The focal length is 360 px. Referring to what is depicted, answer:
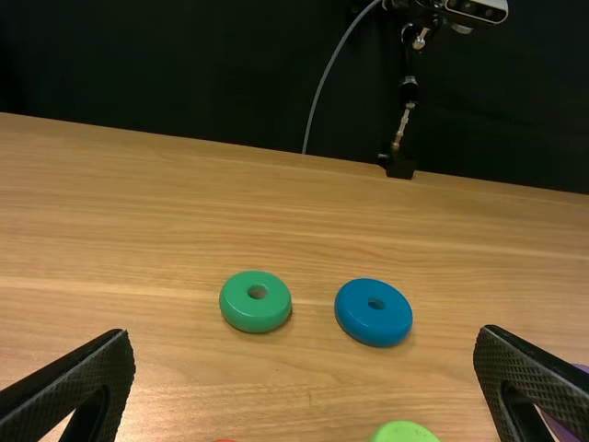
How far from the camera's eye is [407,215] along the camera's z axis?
497 millimetres

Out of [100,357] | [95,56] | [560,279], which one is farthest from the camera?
[95,56]

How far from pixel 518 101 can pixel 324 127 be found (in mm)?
400

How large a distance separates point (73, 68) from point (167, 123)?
6.62 inches

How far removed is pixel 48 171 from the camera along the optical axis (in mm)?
417

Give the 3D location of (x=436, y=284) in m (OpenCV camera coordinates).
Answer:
(0.145, 0.069, 0.375)

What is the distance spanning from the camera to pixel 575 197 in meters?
0.708

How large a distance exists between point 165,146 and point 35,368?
14.74 inches

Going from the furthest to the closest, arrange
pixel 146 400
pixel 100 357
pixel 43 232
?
pixel 43 232 > pixel 146 400 > pixel 100 357

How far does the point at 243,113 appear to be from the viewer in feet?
2.195

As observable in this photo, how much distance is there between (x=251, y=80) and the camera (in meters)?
0.640

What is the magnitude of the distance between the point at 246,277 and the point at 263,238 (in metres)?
0.092

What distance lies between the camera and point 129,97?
0.630 metres

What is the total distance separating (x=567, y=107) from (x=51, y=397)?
0.940 m

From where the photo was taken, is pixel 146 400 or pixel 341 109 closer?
pixel 146 400

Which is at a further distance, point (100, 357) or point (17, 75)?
point (17, 75)

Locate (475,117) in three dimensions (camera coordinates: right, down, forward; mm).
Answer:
(364, -209, 732)

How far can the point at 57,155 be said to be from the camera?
0.455 m

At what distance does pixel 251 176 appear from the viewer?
1.661ft

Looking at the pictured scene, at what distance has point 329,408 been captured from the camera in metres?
0.236

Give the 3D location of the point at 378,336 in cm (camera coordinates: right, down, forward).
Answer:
(6.3, 9.2, 28.1)

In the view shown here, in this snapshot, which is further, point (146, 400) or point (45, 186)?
point (45, 186)

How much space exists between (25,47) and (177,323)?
0.580 m
